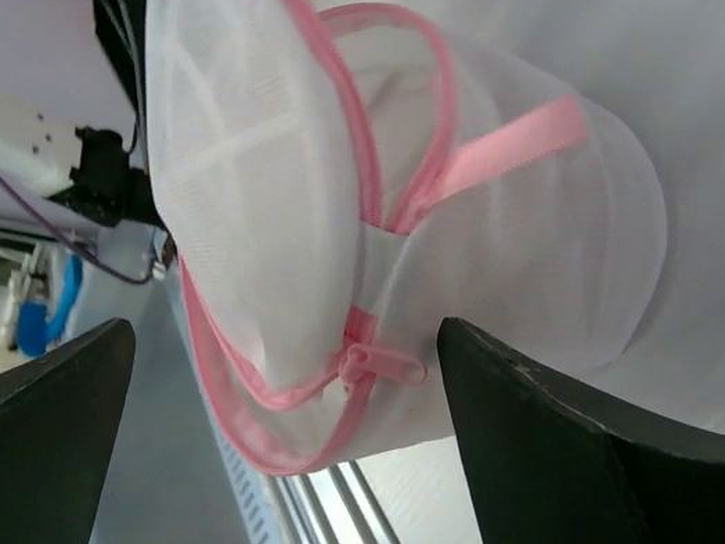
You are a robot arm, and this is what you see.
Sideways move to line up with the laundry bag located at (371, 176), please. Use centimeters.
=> right 2.2 centimeters
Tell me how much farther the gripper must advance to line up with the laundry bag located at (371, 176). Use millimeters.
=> 21 millimeters
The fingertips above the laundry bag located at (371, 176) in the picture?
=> no
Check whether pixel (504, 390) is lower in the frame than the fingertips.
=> yes
